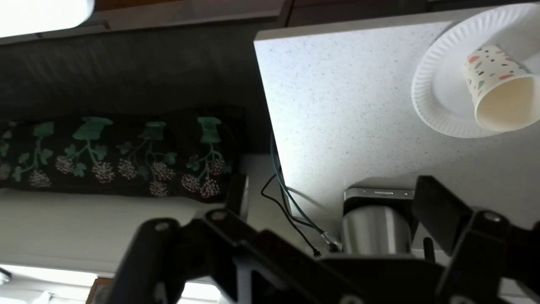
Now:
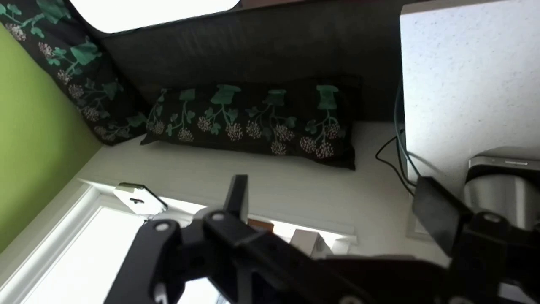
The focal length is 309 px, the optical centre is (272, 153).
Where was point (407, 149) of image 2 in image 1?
[286, 184]
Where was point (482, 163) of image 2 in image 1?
[355, 195]
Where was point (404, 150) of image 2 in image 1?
[283, 185]
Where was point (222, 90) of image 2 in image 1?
[88, 123]
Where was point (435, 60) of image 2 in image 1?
[296, 91]
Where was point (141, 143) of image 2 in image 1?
out of view
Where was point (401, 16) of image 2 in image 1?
[255, 42]
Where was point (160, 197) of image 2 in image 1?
[2, 265]
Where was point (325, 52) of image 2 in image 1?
[204, 82]
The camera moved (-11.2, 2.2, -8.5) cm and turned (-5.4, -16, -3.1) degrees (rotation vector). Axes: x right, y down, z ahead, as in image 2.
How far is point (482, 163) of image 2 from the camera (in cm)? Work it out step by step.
Match in image 1: (355, 195)
Lens distortion: small
Without the rotation = (355, 195) rotated by (5.4, 16, 3.1) degrees = (455, 176)
Disparity in x = 455 − 482 = -27 px
Pixels from centre = 455 − 272 = 183 px
Depth = (focal length × move right − pixels from centre × move ahead) ÷ disparity = (309 × (-11.2) − 183 × (-8.5)) ÷ (-27) = (-3460.8 − (-1555.5)) ÷ (-27) = -1905.3 ÷ (-27) = 70.6 cm
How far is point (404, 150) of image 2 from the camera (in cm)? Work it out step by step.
Match in image 1: (283, 185)
Lens distortion: small
Without the rotation = (283, 185) rotated by (5.4, 16, 3.1) degrees = (371, 159)
Disparity in x = 371 − 404 = -33 px
Pixels from centre = 371 − 272 = 99 px
Depth = (focal length × move right − pixels from centre × move ahead) ÷ disparity = (309 × (-11.2) − 99 × (-8.5)) ÷ (-33) = (-3460.8 − (-841.5)) ÷ (-33) = -2619.3 ÷ (-33) = 79.4 cm
